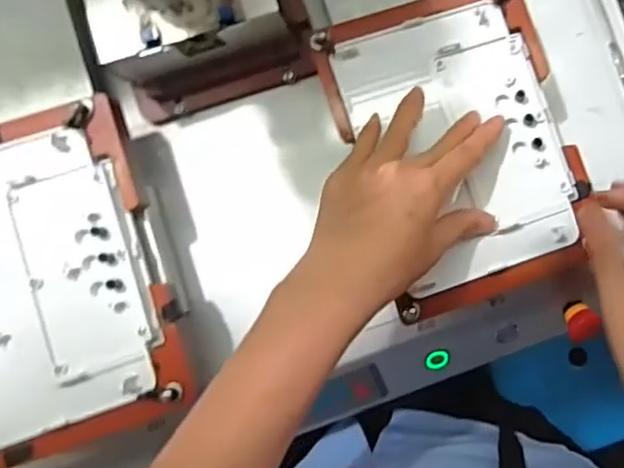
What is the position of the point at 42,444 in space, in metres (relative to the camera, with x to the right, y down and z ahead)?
(-0.162, 0.132, 0.485)

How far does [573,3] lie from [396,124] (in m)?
0.205

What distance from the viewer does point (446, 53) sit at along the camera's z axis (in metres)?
0.436

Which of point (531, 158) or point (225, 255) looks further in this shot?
point (225, 255)

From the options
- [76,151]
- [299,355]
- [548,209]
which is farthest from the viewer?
[76,151]

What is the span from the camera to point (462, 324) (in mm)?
501

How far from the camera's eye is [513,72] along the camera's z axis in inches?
16.90

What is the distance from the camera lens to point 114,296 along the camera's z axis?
477mm

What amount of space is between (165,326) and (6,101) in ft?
0.685

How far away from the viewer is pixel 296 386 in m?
0.344

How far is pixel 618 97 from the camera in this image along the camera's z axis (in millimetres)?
471

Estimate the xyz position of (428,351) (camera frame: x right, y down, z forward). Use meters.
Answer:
(0.097, 0.094, 0.510)

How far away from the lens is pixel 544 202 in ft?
1.387

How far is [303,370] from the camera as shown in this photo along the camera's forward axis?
1.133ft

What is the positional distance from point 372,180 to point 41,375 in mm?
252

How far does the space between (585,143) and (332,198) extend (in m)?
0.233

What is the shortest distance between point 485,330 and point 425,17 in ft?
0.826

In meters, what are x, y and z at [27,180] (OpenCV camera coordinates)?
(-0.179, -0.039, 0.486)

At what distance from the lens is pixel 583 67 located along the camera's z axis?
0.478 metres

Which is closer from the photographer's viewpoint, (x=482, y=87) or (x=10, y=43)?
(x=482, y=87)

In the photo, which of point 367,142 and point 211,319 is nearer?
point 367,142

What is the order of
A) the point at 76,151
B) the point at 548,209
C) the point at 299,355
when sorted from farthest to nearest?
the point at 76,151, the point at 548,209, the point at 299,355

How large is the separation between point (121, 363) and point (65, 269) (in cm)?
7.2
